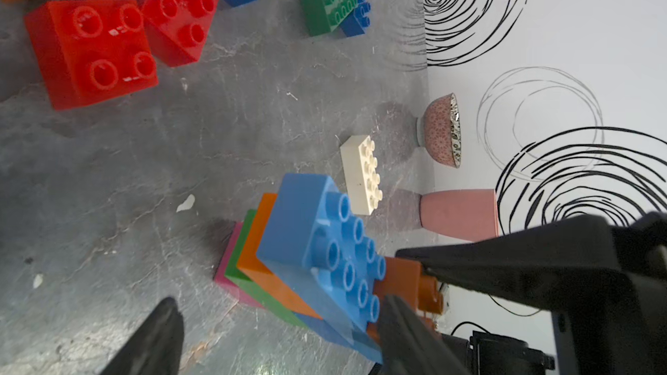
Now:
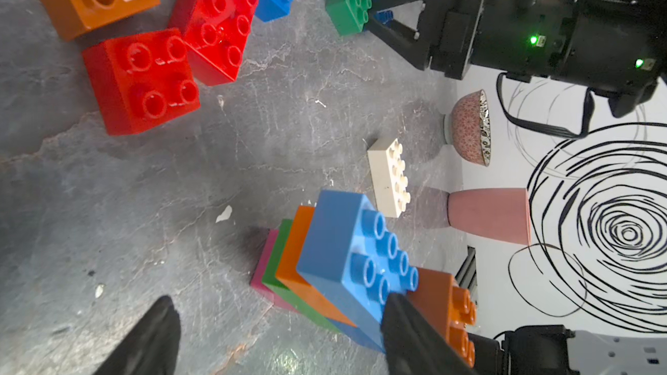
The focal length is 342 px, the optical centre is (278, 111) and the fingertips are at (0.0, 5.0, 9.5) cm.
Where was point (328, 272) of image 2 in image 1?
[289, 257]
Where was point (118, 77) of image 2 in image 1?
[62, 42]
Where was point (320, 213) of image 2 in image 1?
[282, 196]
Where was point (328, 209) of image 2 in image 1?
[290, 192]
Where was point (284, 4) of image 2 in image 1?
out of view
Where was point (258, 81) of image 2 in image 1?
[225, 67]
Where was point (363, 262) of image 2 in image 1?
[326, 245]
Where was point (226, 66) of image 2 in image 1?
[189, 44]
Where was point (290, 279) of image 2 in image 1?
[252, 268]
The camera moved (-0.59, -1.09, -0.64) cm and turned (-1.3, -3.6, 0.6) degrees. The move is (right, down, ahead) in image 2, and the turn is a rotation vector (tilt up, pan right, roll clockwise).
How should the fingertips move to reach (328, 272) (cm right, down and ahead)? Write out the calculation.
In image 1: (289, 257)
Lens distortion: small
Without the rotation = (289, 257) rotated by (1.3, 3.6, -0.6) degrees = (312, 248)
Shift in y = 248 − 272 = -24 px
Pixels from centre = 248 − 111 = 137 px
Depth = (focal length × move down − pixels from centre × move ahead) / shift = (342 × (-1.09) − 137 × (-0.64)) / (-24) = (-372.78 − (-87.68)) / (-24) = -285.1 / (-24) = 11.9 cm
Right of the camera ≈ 1.8 cm
Down from the camera ≈ 5.2 cm
From the fingertips = (right, down, depth) − fingertips = (1.8, 5.2, 11.9) − (0.0, 5.0, 9.5) = (1.8, 0.2, 2.4) cm
Between the fingers? no
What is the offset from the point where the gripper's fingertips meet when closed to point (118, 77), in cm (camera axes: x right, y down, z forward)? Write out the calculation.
In image 1: (62, 42)
Lens distortion: small
Without the rotation = (62, 42) rotated by (1.3, 3.6, -0.6) degrees = (89, 39)
Shift in y = 39 − 77 = -38 px
Pixels from centre = 39 − 111 = -72 px
Depth = (focal length × move down − pixels from centre × move ahead) / shift = (342 × (-1.09) − (-72) × (-0.64)) / (-38) = (-372.78 − 46.08) / (-38) = -418.86 / (-38) = 11.0 cm
Right of the camera = (x − centre x) × depth / focal length = (118 − 278) × 11.0 / 342 = -5.1 cm
Down from the camera = (y − centre y) × depth / focal length = (77 − 111) × 11.0 / 342 = -1.1 cm
From the fingertips = (right, down, depth) − fingertips = (-5.1, -1.1, 11.0) − (0.0, 5.0, 9.5) = (-5.1, -6.1, 1.5) cm
Between the fingers? no
